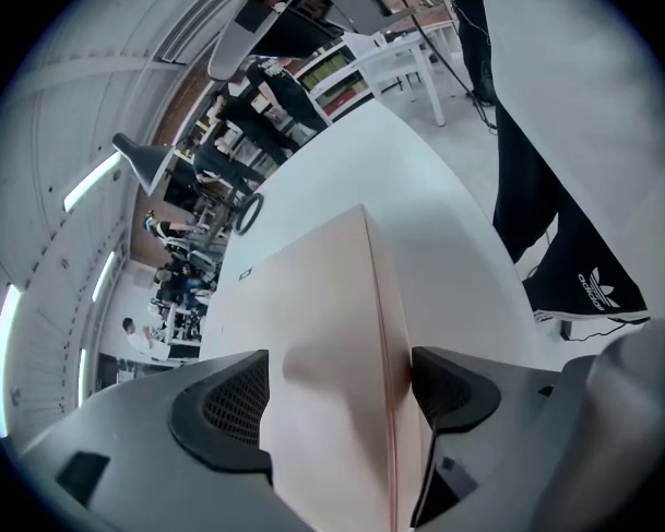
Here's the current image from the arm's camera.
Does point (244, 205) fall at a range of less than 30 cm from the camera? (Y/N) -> N.
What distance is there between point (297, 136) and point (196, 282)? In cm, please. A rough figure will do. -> 331 cm.
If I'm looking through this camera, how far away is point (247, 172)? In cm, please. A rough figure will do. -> 216 cm.
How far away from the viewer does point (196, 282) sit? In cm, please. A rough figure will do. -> 274 cm.
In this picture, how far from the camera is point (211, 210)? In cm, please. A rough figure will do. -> 353 cm.
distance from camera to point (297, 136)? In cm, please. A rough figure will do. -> 238 cm.
